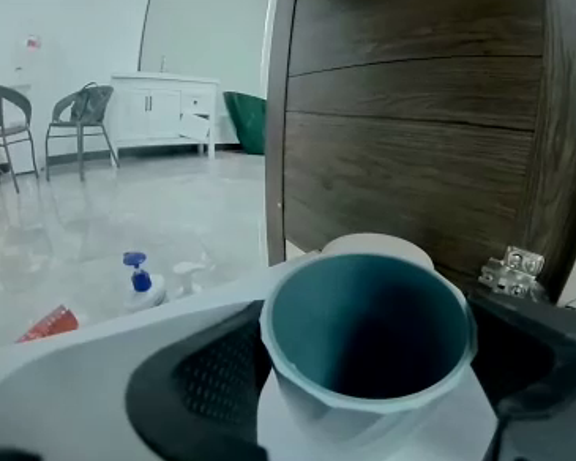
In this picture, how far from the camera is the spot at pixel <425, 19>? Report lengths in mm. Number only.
132
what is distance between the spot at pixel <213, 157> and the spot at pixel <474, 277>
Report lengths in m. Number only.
2.691
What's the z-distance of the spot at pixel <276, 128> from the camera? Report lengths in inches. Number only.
15.4
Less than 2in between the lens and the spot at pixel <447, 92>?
Nope
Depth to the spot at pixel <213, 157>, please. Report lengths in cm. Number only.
254.4
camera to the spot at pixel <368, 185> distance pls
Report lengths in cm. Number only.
24.8
